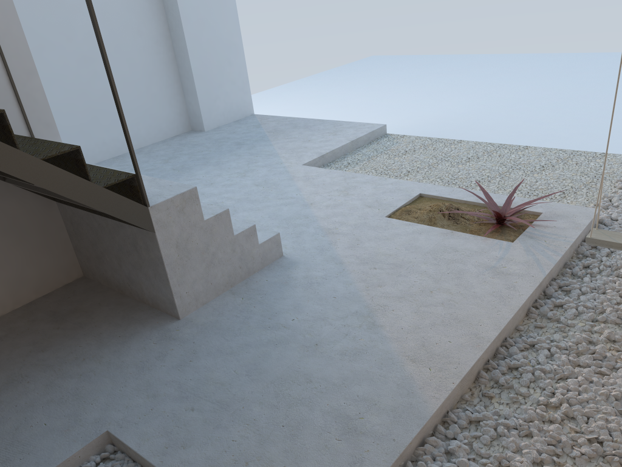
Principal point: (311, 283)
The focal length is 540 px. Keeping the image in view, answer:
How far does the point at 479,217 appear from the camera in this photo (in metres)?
4.06

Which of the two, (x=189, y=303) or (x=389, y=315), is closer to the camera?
(x=389, y=315)

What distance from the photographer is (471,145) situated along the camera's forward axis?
5.87 meters

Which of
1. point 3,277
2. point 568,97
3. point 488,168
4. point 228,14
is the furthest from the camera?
point 568,97

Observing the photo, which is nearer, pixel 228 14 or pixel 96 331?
pixel 96 331

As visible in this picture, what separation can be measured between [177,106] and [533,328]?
5947mm

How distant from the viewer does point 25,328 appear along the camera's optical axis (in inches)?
133

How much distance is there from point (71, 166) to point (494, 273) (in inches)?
96.8

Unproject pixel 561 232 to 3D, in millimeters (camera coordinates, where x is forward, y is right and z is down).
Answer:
(3645, 1703, -351)

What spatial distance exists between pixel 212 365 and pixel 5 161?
4.41 ft

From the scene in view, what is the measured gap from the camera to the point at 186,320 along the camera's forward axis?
3.24 m

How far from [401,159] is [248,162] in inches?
65.5

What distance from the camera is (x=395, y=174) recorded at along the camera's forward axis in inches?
211

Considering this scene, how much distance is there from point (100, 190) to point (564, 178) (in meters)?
3.94

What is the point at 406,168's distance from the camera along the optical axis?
17.9ft

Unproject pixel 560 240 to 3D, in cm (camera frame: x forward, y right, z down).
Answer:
(355, 165, -29)

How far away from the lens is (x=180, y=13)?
6.69 metres

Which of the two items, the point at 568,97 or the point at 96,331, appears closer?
the point at 96,331

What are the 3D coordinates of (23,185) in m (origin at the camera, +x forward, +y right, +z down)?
(3.19, -1.71, -0.58)

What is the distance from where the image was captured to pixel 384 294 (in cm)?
323

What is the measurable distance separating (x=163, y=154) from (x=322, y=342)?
4615 mm

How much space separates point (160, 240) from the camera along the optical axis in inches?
118

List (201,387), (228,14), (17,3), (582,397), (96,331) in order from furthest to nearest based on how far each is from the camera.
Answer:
(228,14) → (17,3) → (96,331) → (201,387) → (582,397)
